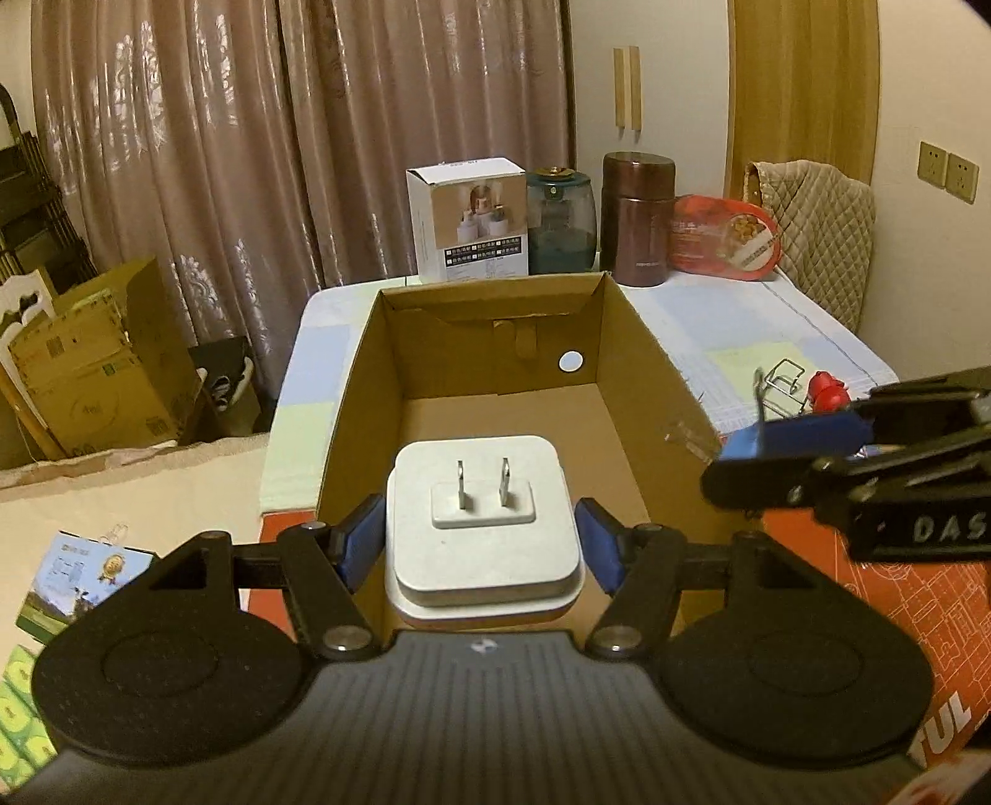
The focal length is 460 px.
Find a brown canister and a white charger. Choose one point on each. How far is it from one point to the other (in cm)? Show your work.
Brown canister: at (638, 182), depth ≈ 57.8 cm
White charger: at (483, 546), depth ≈ 12.0 cm
Gap in the image plane ≈ 40.2 cm
Depth gap = 57.8 - 12.0 = 45.8 cm
Straight-line distance = √(gap in the image plane² + depth gap²) = √(40.2² + 45.8²) = 60.9 cm
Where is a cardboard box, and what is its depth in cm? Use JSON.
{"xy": [466, 208], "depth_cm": 55.2}
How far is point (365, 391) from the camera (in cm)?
33.1
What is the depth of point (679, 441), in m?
0.28
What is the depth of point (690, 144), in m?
0.79
